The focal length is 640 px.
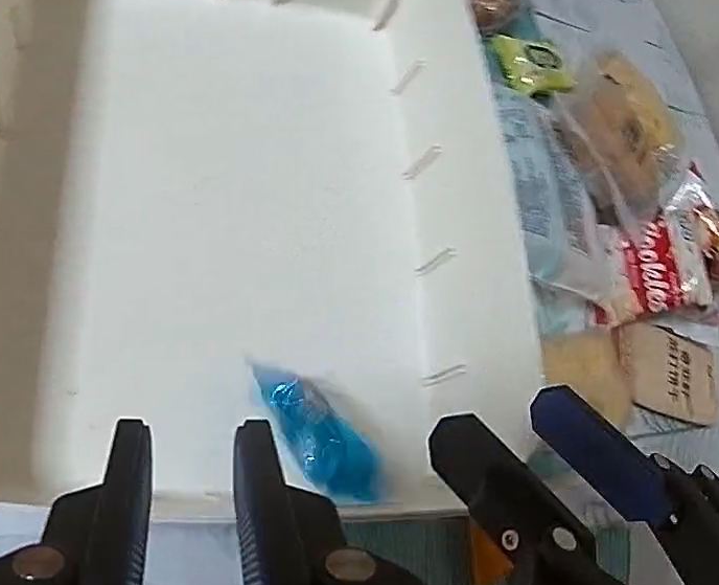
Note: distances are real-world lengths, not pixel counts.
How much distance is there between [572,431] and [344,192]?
0.201 meters

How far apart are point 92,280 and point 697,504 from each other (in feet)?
0.885

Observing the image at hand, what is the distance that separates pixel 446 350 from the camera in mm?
326

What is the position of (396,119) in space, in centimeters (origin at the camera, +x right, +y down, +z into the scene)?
(2.6, -10.5, 38.8)

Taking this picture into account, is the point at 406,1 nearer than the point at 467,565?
No

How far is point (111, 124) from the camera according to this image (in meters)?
0.316

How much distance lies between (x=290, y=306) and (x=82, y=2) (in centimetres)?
22.1

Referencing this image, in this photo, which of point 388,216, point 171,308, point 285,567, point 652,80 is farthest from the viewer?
point 652,80

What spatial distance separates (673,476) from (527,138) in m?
0.252

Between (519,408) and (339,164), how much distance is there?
17.1cm

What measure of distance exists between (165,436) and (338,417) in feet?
0.268

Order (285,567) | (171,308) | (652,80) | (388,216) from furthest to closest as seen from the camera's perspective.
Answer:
(652,80)
(388,216)
(171,308)
(285,567)

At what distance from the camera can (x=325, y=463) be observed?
27.9cm

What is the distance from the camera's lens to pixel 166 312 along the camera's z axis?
29.7cm

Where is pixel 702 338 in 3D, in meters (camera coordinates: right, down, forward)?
(0.254, 0.033, 0.420)

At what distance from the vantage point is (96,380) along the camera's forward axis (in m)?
0.274

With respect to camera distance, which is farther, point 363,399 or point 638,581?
point 638,581

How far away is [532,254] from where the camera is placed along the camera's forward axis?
14.07 inches

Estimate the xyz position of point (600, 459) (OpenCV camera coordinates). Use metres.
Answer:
(0.079, 0.052, 0.191)

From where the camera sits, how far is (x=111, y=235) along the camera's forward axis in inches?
11.70

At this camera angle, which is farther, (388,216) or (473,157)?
(388,216)

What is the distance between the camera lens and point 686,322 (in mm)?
418

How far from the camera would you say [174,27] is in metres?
0.350
